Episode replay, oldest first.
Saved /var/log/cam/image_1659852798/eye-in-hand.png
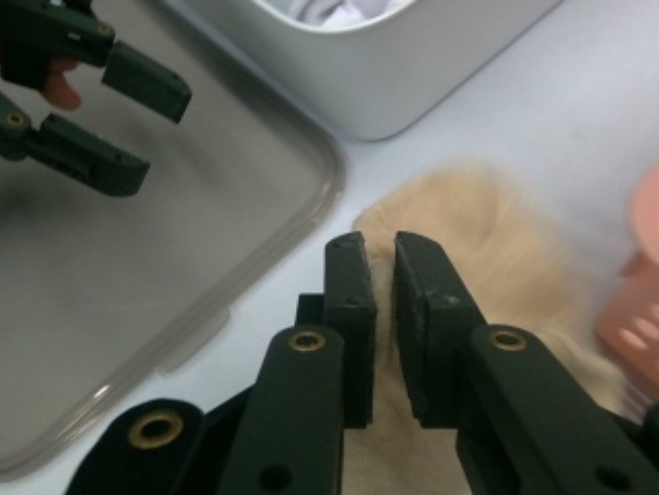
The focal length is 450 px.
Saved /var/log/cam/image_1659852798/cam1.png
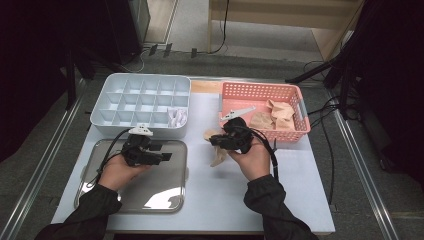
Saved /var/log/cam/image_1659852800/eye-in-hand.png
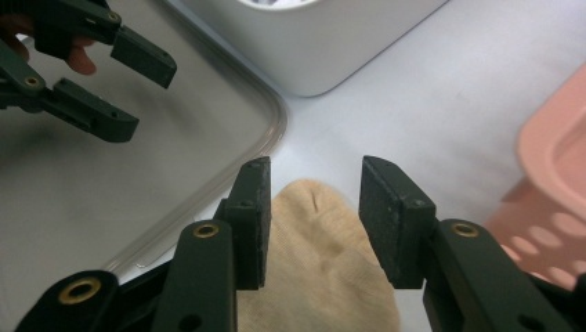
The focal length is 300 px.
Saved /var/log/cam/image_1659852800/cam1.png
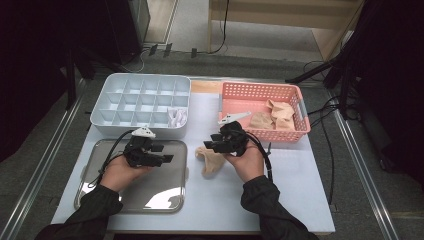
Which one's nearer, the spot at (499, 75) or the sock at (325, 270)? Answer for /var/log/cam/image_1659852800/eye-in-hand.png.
The sock at (325, 270), I think.
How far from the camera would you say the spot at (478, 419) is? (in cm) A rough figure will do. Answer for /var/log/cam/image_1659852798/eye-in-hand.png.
About 7 cm from the camera.
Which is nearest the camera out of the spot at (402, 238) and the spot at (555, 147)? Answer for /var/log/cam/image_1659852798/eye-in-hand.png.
That would be the spot at (402, 238).
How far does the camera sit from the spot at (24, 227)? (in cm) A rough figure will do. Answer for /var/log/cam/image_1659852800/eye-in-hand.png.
Roughly 21 cm.
